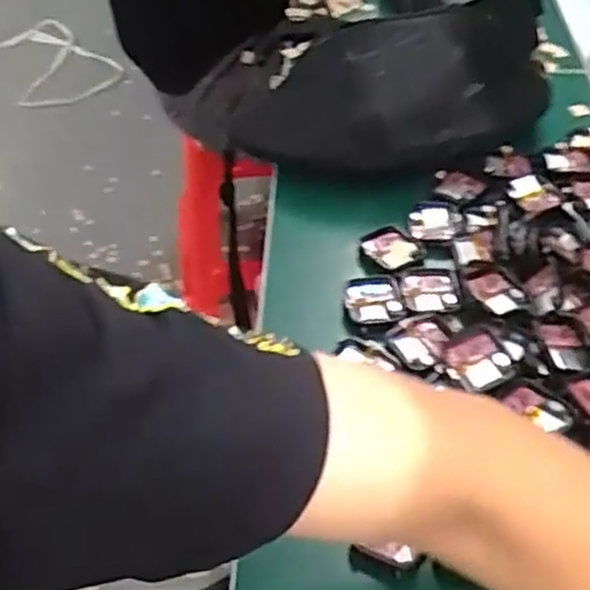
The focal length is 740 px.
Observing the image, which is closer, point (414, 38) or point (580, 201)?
point (580, 201)

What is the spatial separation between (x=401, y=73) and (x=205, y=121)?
62.9cm

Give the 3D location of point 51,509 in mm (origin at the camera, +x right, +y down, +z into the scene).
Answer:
(-87, 77, 264)

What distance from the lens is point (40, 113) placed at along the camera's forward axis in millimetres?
2192

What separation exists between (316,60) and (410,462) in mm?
471

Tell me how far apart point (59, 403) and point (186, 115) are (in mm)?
1040

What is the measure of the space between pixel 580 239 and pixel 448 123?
13.6cm

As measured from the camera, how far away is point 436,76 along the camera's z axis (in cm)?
58.9

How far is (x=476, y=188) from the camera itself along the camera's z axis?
1.910ft

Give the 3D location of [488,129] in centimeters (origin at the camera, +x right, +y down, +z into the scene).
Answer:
(15.5, -13.2, 58.3)

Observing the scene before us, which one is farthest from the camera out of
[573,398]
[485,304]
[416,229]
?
[416,229]

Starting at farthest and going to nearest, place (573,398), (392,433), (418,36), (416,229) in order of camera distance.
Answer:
(418,36) > (416,229) > (573,398) > (392,433)

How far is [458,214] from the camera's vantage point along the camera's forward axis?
1.813 ft

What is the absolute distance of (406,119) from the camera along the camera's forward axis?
0.552 m

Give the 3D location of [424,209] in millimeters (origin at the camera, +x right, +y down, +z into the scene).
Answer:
(100, -66, 566)

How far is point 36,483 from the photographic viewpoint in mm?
252

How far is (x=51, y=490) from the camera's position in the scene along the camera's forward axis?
0.834 feet

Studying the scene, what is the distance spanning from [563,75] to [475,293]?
33.9 cm

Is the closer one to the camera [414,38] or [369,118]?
[369,118]

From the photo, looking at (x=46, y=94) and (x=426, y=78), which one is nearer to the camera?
(x=426, y=78)

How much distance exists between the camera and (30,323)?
0.694ft

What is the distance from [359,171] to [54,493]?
0.394 metres

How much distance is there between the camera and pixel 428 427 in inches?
10.83
